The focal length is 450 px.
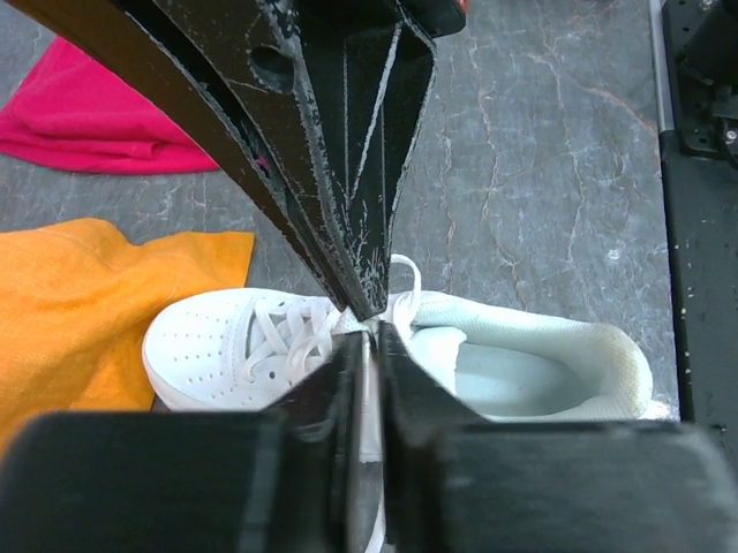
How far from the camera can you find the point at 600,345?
209mm

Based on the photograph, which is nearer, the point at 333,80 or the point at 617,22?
the point at 333,80

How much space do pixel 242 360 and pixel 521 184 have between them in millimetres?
261

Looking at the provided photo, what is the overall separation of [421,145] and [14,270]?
0.303 m

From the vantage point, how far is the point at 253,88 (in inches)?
3.35

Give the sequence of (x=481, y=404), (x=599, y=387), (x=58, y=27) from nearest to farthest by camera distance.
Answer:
1. (x=58, y=27)
2. (x=599, y=387)
3. (x=481, y=404)

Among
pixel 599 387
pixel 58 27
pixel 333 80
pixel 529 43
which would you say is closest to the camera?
pixel 58 27

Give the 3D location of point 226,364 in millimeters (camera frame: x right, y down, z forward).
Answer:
(-84, 49, 253)

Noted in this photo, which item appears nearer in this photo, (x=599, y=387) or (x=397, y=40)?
(x=397, y=40)

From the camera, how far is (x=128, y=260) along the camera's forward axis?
1.066ft

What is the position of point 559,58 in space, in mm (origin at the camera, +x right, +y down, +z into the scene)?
(179, -214, 435)

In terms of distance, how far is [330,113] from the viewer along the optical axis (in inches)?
4.25

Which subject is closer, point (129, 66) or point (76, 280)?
point (129, 66)

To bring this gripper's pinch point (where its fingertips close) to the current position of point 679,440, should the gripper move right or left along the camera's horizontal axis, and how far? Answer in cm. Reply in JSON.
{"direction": "right", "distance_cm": 2.4}

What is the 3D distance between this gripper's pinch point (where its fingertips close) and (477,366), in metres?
0.148

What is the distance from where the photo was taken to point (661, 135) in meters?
0.392

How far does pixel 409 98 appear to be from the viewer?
0.430 ft

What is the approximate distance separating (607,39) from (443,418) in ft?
1.639

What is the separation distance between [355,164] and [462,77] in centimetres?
36.0

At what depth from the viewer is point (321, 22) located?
10.5 cm

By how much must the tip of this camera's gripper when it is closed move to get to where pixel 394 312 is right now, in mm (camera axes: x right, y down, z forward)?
(10, -3, 59)

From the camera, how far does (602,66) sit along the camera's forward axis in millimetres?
429

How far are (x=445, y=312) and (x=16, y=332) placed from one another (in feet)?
0.760

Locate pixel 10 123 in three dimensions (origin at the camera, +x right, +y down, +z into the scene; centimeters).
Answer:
(-32.2, -13.6, 39.5)

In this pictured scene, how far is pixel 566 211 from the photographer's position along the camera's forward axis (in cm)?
36.2

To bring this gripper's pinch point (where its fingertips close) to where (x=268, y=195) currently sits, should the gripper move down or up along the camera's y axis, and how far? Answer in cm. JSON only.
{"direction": "up", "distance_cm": 3.9}

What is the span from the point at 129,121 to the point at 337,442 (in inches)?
15.53
